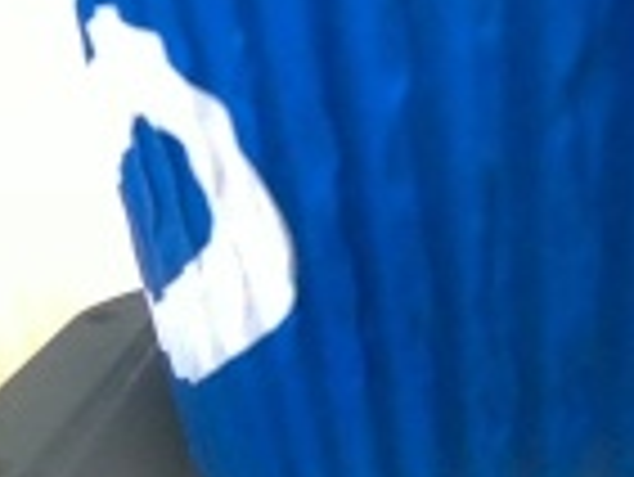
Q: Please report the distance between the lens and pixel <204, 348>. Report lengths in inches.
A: about 2.6 in
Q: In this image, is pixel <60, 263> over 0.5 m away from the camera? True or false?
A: false
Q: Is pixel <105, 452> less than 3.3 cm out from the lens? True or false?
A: false
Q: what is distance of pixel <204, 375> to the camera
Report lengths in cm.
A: about 6.7 cm
